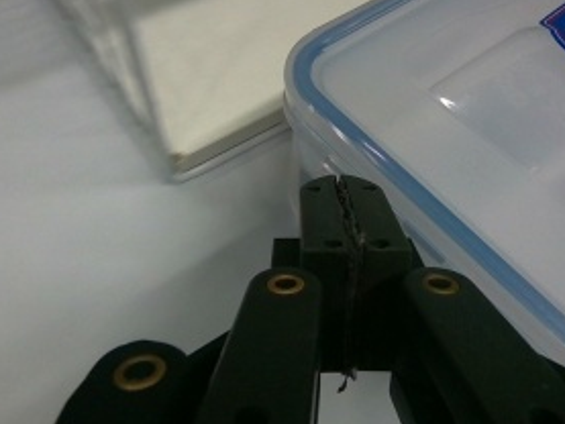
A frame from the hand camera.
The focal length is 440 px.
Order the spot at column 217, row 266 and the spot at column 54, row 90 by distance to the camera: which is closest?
spot at column 217, row 266

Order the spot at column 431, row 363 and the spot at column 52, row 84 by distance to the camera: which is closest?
spot at column 431, row 363

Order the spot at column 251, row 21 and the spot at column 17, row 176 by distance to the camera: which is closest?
spot at column 17, row 176

